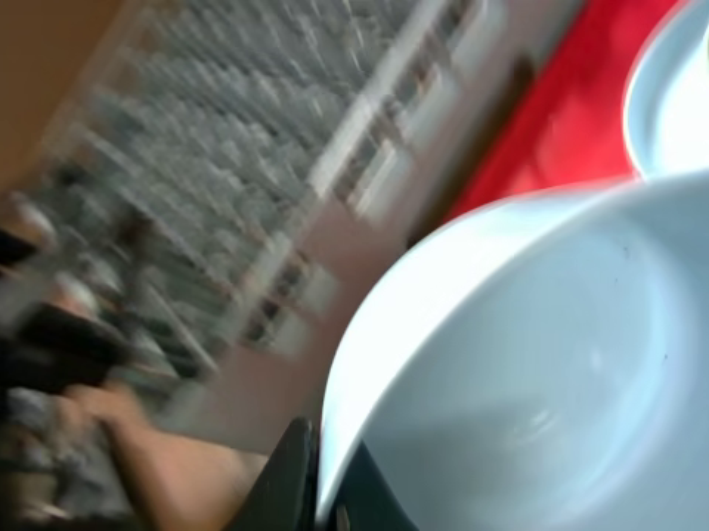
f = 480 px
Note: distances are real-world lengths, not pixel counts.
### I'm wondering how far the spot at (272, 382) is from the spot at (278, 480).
distance from the spot at (278, 480) to the spot at (272, 382) is roughly 225 millimetres

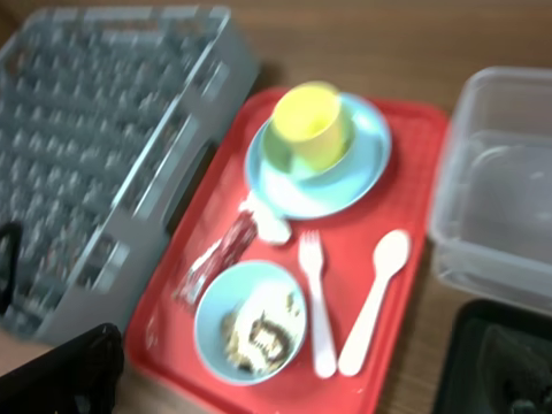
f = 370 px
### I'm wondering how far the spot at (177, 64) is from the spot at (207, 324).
distance from the spot at (207, 324) to the spot at (177, 64) is roughly 445 millimetres

